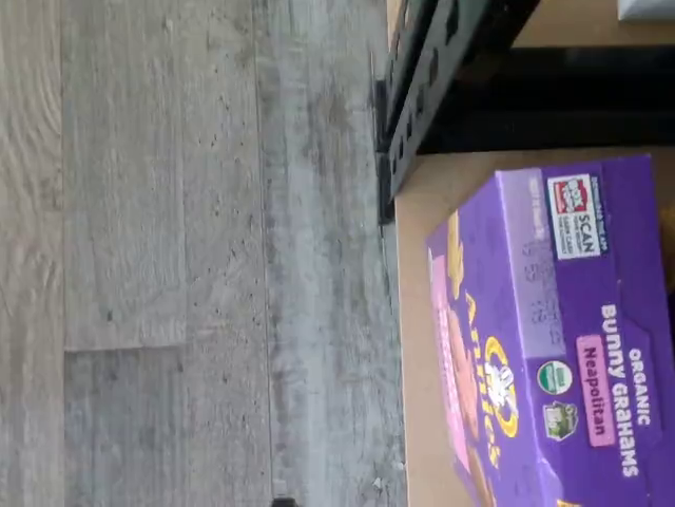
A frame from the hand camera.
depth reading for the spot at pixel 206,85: 47.5 cm
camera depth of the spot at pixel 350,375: 45.8 cm
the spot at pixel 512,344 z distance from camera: 19.9 cm
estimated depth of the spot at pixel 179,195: 46.5 cm
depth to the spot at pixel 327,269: 46.5 cm
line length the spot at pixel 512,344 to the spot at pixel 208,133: 33.5 cm
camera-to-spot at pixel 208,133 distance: 47.1 cm
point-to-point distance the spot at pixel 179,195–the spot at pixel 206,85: 8.5 cm
